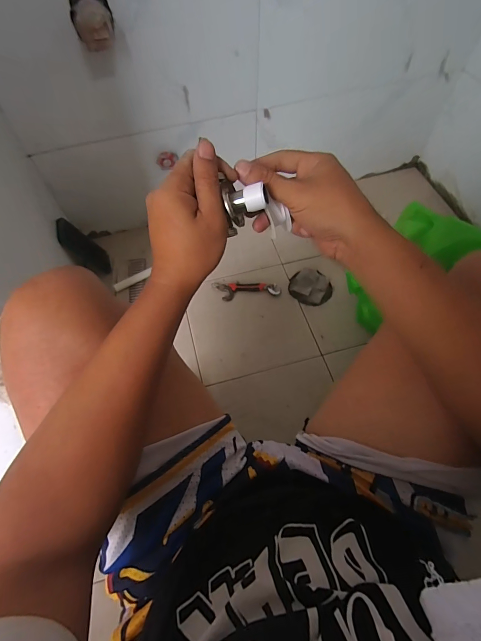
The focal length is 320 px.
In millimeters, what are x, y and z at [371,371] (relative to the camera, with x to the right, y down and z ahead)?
(154, 60, 377)

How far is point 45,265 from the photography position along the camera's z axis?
0.732 meters

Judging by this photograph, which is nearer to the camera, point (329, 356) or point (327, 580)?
point (327, 580)

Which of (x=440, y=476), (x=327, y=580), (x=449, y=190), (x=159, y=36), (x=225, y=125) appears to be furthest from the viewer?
(x=449, y=190)

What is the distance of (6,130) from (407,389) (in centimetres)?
88.3

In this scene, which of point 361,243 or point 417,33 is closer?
point 361,243

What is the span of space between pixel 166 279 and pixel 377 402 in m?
0.270

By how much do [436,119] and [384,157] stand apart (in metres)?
0.174

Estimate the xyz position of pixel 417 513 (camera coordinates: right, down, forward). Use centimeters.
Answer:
(18.7, 20.4, 33.8)

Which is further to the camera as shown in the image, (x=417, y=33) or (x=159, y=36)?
(x=417, y=33)

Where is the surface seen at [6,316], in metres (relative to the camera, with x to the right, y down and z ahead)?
(-0.228, -0.004, 0.311)

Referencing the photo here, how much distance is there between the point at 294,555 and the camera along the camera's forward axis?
10.57 inches

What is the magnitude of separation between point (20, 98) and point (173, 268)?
0.703 meters

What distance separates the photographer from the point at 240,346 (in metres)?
0.813

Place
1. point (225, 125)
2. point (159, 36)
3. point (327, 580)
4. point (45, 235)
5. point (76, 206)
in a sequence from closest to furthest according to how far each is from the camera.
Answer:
point (327, 580), point (159, 36), point (45, 235), point (225, 125), point (76, 206)

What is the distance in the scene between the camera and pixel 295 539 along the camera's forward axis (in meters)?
0.279

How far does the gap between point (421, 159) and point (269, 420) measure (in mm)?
1033

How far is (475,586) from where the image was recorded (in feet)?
0.608

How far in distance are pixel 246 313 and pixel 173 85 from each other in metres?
0.545

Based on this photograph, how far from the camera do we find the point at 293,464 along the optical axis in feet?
1.272

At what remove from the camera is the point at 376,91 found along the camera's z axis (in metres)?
0.920

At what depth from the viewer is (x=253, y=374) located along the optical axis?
78.3cm

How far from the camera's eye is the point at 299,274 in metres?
0.904
